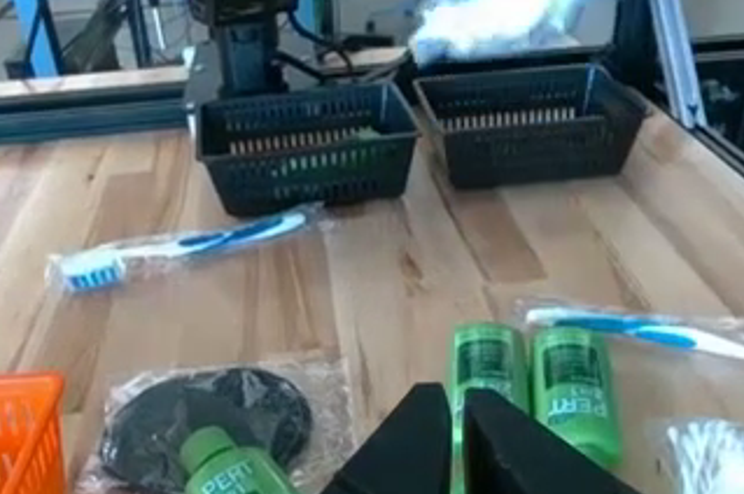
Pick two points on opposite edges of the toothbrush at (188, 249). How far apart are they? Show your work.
Actual size ~ 15.7 cm
Endpoints: (62, 275), (302, 227)
Size in pixels = sqrt((302 - 62)**2 + (275 - 227)**2) = 245 px
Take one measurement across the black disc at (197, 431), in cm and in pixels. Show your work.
Actual size ~ 9.5 cm
Endpoints: (104, 460), (303, 400)
Size in pixels = sqrt((303 - 104)**2 + (460 - 400)**2) = 208 px
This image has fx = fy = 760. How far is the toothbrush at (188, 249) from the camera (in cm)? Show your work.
Depth = focal length * actual size / size in pixels = 760 * 15.7 / 245 = 48.7 cm
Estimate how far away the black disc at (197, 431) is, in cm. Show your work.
Depth = focal length * actual size / size in pixels = 760 * 9.5 / 208 = 34.7 cm
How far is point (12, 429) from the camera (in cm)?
32.0
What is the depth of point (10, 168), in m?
0.630
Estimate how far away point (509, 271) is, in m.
0.471
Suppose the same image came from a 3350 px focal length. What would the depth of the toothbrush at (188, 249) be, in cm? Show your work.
Depth = focal length * actual size / size in pixels = 3350 * 15.7 / 245 = 214.7 cm
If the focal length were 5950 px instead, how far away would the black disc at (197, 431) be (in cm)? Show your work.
Depth = focal length * actual size / size in pixels = 5950 * 9.5 / 208 = 271.8 cm
